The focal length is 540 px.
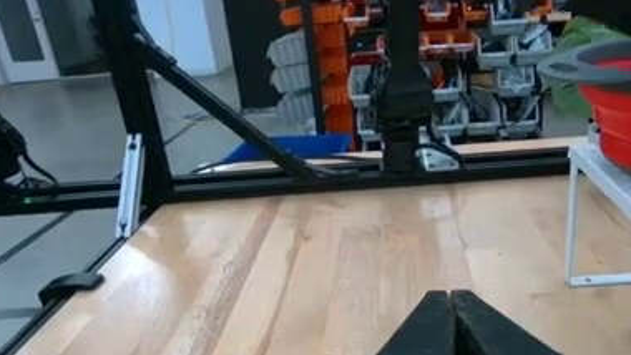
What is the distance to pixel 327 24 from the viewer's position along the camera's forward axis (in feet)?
8.922

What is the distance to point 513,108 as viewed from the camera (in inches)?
91.54

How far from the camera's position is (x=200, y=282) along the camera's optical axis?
583mm

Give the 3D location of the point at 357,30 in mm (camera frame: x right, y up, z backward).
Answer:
(205, 675, -2520)

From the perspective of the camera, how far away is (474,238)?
1.945ft

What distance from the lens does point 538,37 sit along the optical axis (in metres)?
2.198

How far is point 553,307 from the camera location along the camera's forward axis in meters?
0.444

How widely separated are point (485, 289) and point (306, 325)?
17.3 cm

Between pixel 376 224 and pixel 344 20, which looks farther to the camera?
pixel 344 20

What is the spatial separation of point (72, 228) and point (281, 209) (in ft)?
8.835

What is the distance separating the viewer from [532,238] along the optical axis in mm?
573

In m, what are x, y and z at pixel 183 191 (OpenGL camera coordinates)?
(-0.191, -0.023, -0.827)

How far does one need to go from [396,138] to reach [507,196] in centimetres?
17.9

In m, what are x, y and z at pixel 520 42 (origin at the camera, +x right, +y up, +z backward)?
(0.867, 0.573, -2.199)

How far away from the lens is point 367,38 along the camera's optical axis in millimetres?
2527

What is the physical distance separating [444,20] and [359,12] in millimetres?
428

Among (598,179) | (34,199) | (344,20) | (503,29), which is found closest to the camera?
(598,179)

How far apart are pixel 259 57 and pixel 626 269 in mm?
3855

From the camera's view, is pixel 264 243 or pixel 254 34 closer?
pixel 264 243

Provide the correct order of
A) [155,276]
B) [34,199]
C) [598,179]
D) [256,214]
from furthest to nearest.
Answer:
[34,199]
[256,214]
[155,276]
[598,179]

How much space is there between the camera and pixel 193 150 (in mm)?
3792

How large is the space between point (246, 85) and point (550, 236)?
386.2 centimetres
